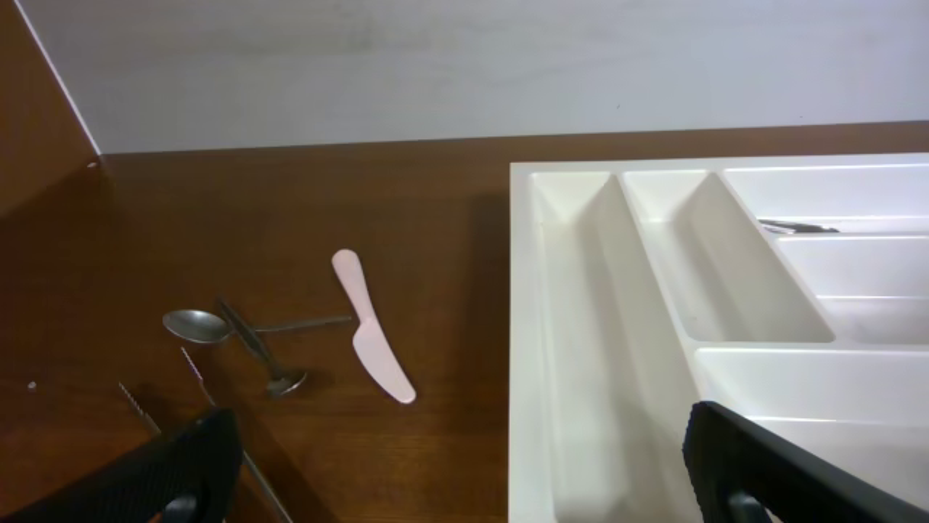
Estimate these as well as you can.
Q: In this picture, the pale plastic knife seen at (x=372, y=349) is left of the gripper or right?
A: left
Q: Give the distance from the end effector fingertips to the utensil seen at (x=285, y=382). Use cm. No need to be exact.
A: 24cm
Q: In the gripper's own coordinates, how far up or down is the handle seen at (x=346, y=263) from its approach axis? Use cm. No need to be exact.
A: down 11cm
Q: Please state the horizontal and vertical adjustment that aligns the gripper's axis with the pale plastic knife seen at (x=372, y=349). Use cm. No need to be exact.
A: left 6cm, down 12cm
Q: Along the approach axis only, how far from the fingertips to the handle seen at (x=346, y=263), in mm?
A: 290mm
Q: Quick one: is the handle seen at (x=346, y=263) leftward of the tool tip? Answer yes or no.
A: yes
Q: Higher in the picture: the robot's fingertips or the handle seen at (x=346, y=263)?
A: the handle seen at (x=346, y=263)
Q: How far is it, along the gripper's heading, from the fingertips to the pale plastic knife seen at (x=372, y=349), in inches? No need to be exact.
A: 8in
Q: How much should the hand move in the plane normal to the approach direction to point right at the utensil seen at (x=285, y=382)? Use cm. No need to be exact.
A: left 12cm, down 13cm
